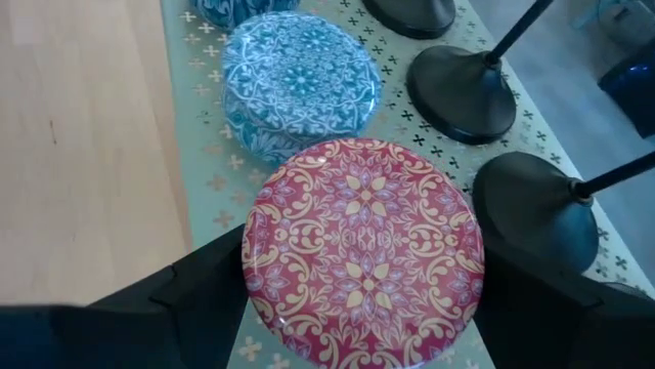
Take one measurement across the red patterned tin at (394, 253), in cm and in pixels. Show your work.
True size ≈ 6.0 cm
Endpoints: (242, 253), (483, 253)
Size in pixels = 483 - 242 = 241 px
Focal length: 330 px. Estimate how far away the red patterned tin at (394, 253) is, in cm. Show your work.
Depth = focal length × true size / size in pixels = 330 × 6.0 / 241 = 8.2 cm
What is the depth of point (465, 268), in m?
0.080
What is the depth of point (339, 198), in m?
0.086
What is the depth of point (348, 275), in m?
0.080
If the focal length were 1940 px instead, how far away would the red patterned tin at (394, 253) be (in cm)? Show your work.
Depth = focal length × true size / size in pixels = 1940 × 6.0 / 241 = 48.3 cm
